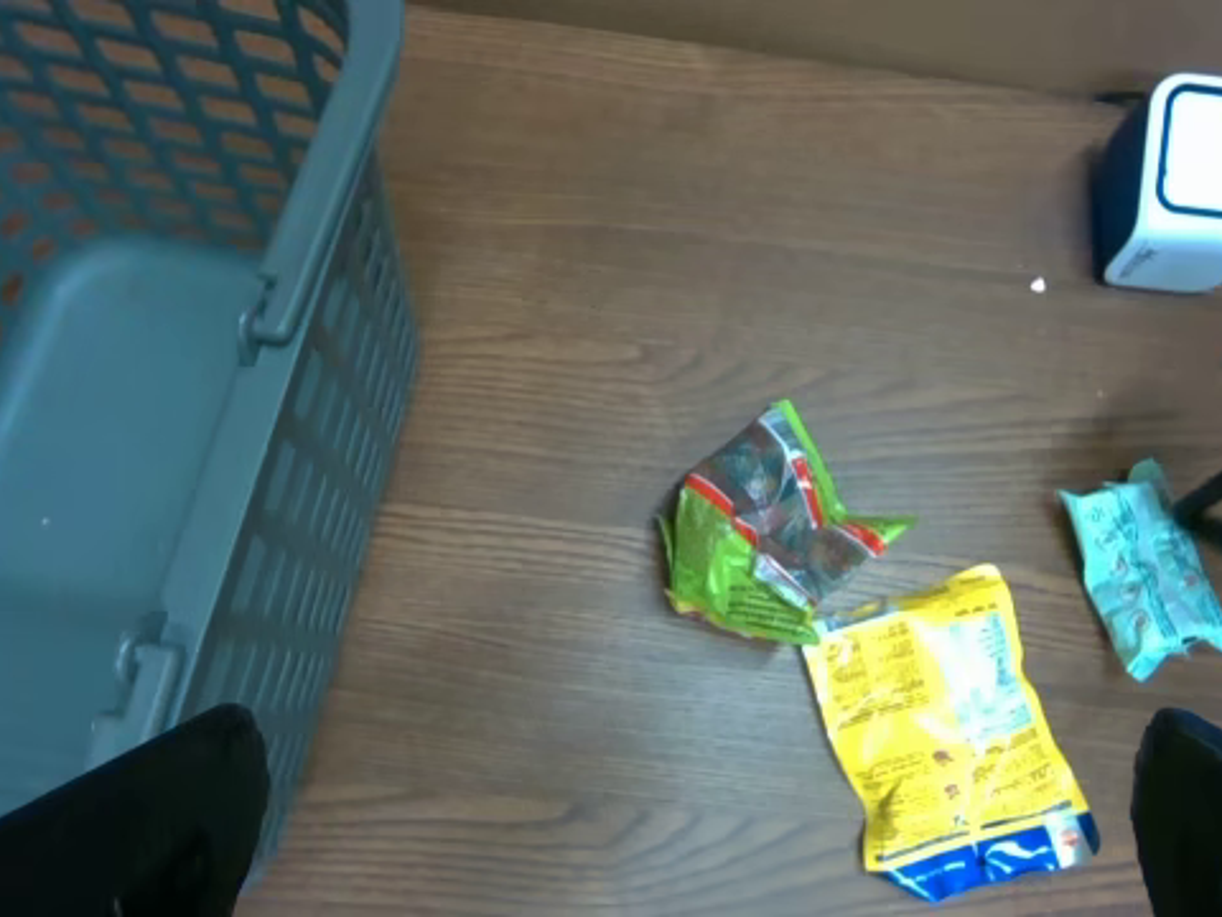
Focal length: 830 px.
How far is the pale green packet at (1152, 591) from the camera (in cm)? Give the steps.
Real size ≈ 10.9 cm
Edge pixels: (1104, 486), (1180, 653)
Size in pixels = √((1180 − 1104)² + (653 − 486)²) = 183 px
Distance from the camera = focal length × real size / size in pixels = 830 × 10.9 / 183 = 49.4 cm
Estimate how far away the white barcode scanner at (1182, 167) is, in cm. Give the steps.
Real size ≈ 14.1 cm
Edge pixels: (1170, 291), (1192, 76)
Size in pixels = √((1192 − 1170)² + (291 − 76)²) = 216 px
Distance from the camera = focal length × real size / size in pixels = 830 × 14.1 / 216 = 54.2 cm
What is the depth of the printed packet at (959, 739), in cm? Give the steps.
Real size ≈ 12.4 cm
Edge pixels: (848, 778), (1040, 711)
Size in pixels = √((1040 − 848)² + (778 − 711)²) = 203 px
Distance from the camera = focal length × real size / size in pixels = 830 × 12.4 / 203 = 50.7 cm
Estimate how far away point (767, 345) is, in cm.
56.1
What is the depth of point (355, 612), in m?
0.489
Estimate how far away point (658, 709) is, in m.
0.488
